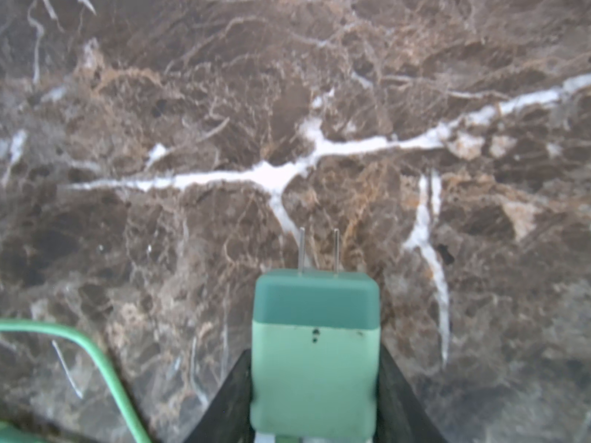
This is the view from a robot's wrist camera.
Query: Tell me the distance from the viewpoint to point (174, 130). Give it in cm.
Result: 12.3 centimeters
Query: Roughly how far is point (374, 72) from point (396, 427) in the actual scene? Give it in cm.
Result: 12.3 centimeters
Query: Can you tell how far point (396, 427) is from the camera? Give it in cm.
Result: 6.4 centimeters
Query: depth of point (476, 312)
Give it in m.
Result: 0.093 meters
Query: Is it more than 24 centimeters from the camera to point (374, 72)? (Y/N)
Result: N
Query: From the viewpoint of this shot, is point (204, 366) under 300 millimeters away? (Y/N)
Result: Y
